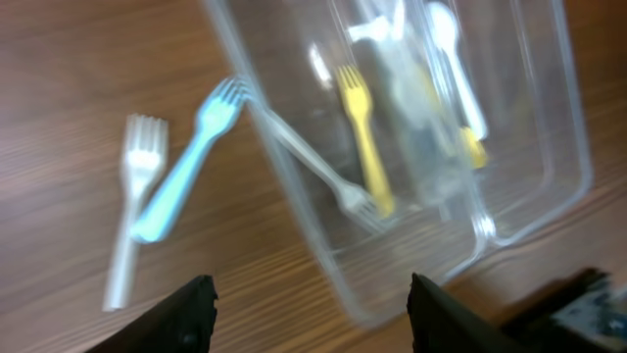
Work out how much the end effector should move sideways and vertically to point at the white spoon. Right by 13.3 centimeters, up by 7.3 centimeters.
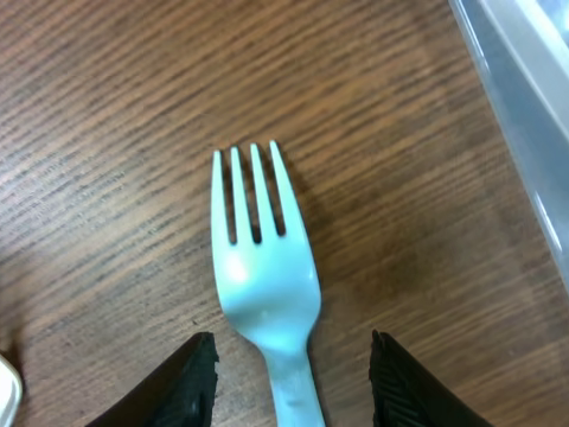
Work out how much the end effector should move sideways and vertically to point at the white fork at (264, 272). Left by 0.7 centimeters, up by 1.4 centimeters.
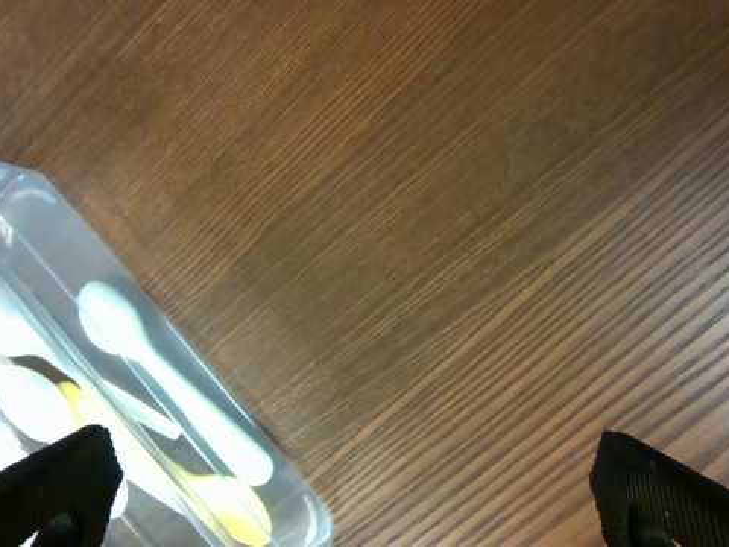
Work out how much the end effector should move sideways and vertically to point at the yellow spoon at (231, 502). Left by 7.0 centimeters, down by 16.2 centimeters.
